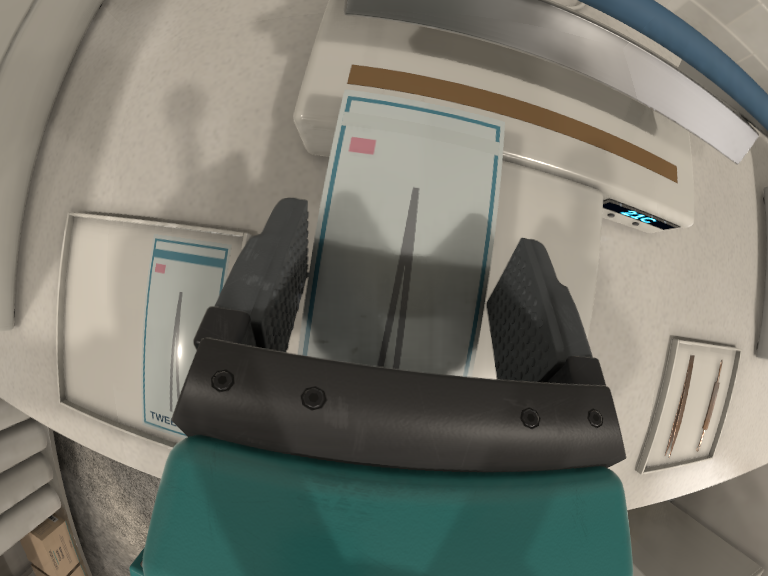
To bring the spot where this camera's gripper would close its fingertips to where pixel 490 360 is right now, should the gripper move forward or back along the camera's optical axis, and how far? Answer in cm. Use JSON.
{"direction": "forward", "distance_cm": 6.7}

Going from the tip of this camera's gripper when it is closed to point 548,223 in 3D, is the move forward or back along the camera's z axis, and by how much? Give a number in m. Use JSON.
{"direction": "forward", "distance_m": 0.067}

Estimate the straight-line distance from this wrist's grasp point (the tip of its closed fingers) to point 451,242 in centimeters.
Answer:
2.3

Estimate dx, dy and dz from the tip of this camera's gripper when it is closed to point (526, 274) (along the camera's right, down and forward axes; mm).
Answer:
(39, 7, -19)

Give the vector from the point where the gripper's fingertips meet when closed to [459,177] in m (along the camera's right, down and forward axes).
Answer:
(0.023, -0.035, 0.012)

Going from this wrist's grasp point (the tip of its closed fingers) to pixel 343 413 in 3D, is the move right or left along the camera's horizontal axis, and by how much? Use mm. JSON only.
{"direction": "left", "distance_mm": 16}

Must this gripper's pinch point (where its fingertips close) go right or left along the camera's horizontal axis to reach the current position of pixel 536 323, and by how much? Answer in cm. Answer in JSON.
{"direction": "right", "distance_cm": 3.7}

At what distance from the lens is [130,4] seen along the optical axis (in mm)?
239

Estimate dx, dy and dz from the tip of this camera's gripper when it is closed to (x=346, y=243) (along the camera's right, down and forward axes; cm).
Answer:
(-2.4, -0.6, 1.0)

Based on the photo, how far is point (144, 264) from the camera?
0.248 meters

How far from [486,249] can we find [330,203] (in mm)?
68

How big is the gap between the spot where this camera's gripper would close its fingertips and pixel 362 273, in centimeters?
2.0

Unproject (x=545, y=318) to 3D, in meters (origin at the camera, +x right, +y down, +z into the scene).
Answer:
(0.047, 0.009, 0.095)

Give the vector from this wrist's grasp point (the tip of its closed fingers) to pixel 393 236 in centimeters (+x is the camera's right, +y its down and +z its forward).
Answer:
(-0.5, -0.9, 0.8)

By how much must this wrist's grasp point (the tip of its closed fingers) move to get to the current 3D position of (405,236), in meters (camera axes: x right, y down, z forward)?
(0.000, -0.009, 0.008)

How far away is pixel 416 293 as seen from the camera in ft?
0.458

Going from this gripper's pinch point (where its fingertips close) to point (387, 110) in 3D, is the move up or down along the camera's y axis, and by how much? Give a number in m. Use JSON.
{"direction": "up", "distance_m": 0.066}

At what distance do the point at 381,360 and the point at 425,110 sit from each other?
0.110m

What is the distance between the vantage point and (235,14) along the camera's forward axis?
24.9cm

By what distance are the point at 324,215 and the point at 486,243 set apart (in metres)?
0.069
